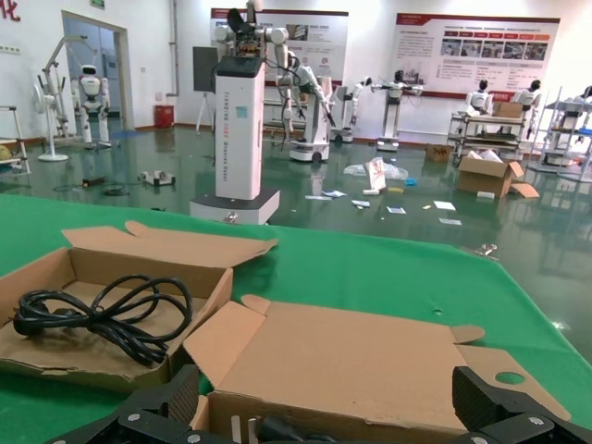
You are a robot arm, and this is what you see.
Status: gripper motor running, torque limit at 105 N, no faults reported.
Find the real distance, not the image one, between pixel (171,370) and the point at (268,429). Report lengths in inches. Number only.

4.7

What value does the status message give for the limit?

105 N

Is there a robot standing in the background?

Yes, several

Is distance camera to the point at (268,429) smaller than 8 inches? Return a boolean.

False

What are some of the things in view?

Cardboard boxes, black cable, green cloth, robots, wall posters

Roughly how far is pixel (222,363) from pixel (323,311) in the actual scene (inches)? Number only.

7.7

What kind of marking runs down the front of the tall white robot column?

Vertical printed lettering

